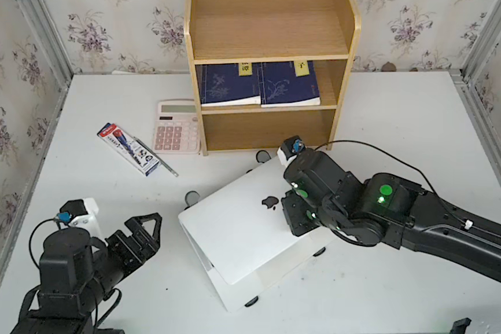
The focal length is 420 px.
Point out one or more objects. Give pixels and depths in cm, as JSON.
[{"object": "wooden shelf unit", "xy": [297, 7], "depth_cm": 91.5}]
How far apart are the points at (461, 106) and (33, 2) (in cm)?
115.2
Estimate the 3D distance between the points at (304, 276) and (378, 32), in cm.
69.1
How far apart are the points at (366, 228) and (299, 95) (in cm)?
45.9
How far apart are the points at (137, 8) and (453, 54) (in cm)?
91.0
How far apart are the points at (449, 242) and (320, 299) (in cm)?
44.6
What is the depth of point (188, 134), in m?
1.069
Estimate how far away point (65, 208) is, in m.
0.651
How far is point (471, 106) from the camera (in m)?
1.188
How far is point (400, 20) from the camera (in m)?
1.156
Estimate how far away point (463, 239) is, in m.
0.469
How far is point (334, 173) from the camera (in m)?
0.560
